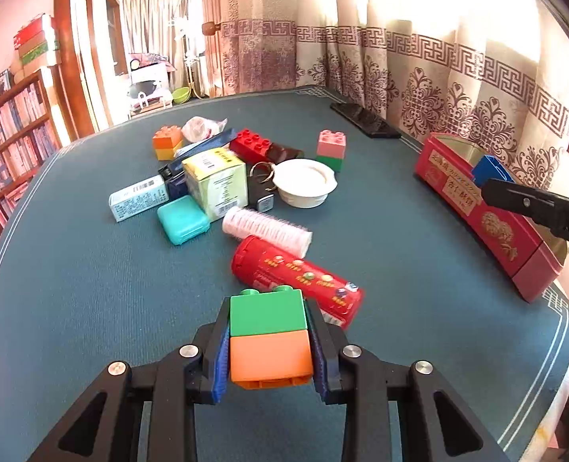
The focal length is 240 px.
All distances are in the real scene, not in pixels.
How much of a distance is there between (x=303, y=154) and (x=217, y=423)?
0.294 m

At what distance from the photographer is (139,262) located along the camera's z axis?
0.189m

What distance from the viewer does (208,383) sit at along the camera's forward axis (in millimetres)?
62

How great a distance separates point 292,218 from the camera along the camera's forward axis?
9.22 inches

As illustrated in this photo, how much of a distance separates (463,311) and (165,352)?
0.240 metres

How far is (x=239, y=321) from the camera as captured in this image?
9.5cm

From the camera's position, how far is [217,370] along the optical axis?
70mm

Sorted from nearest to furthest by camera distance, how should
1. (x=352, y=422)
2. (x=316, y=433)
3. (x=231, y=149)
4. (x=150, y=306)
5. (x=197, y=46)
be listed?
1. (x=352, y=422)
2. (x=316, y=433)
3. (x=150, y=306)
4. (x=231, y=149)
5. (x=197, y=46)

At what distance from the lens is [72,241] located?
201mm

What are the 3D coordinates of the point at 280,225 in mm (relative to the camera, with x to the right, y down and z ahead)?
(-3, -4, 192)

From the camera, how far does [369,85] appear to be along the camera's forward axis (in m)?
0.456

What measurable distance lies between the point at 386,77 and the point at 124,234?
553mm

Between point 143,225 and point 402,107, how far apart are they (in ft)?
1.710

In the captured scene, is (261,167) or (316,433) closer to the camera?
(316,433)

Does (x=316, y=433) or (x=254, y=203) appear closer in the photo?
(x=316, y=433)

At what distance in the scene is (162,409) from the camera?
4.5 centimetres

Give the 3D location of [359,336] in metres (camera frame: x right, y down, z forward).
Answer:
(0.053, 0.072, 0.152)

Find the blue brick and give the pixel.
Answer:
[490, 170]
